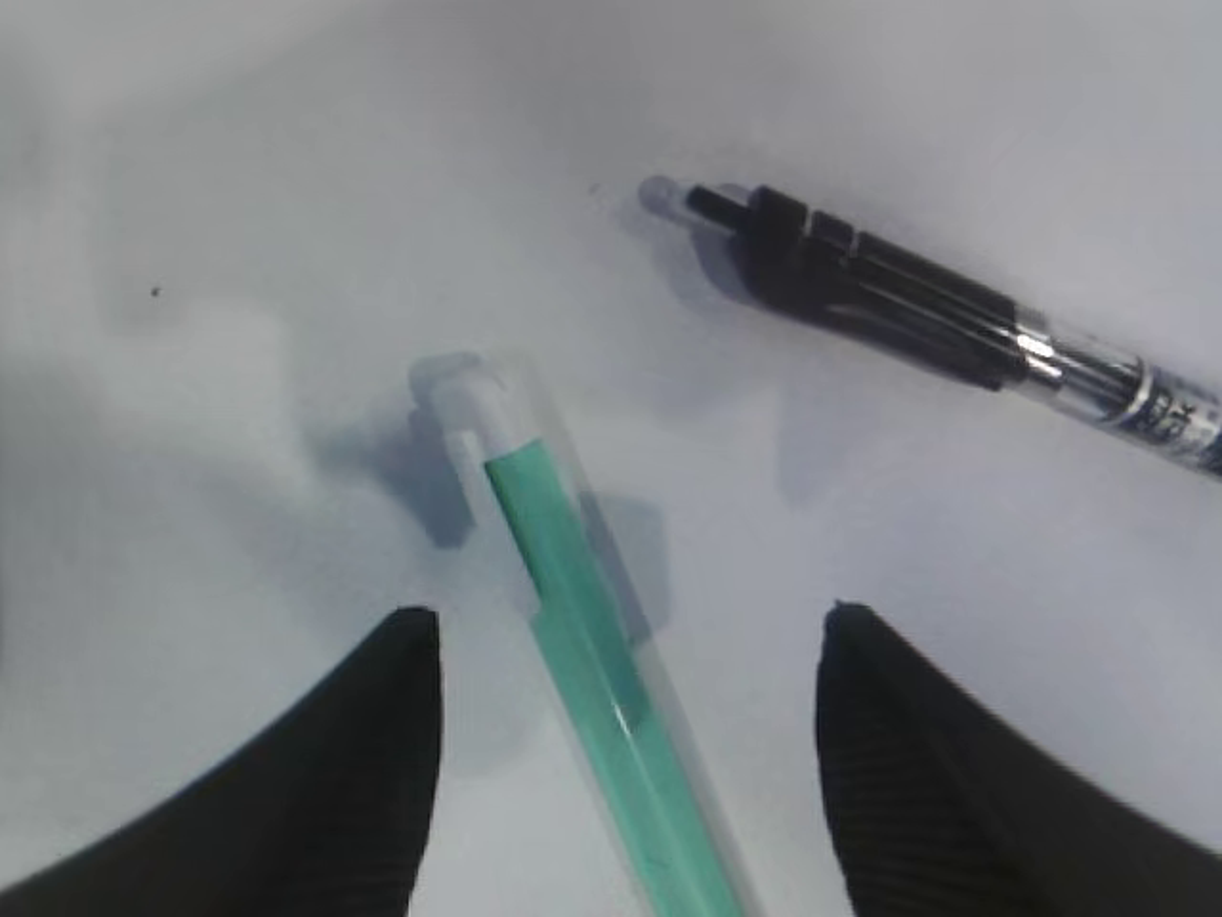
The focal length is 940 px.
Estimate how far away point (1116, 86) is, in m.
0.146
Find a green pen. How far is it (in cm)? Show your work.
Location: (579, 631)
Edges: (548, 664), (623, 632)
Size in the image = sqrt((623 - 548)**2 + (664 - 632)**2) = 82 px
True size ~ 1.3 cm
Distance = focal length * true size / size in the image = 940 * 1.3 / 82 = 14.9 cm
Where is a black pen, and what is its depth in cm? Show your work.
Location: (808, 266)
Edges: (939, 370), (976, 284)
Size in the image = sqrt((976 - 939)**2 + (370 - 284)**2) = 94 px
True size ~ 1.4 cm
Distance = focal length * true size / size in the image = 940 * 1.4 / 94 = 14.0 cm
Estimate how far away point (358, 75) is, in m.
0.134
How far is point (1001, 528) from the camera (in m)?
0.156
